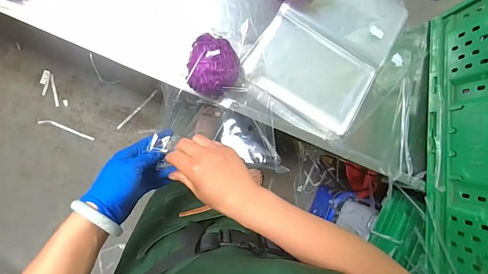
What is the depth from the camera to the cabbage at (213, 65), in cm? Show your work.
Opposite edges: (211, 34), (211, 98)
Physical size across the view ≈ 12.3 cm
Size in the image = 98 − 34 = 64 px
Focal length ≈ 280 px
Depth = focal length × physical size / size in the image = 280 × 12.3 / 64 = 53.8 cm
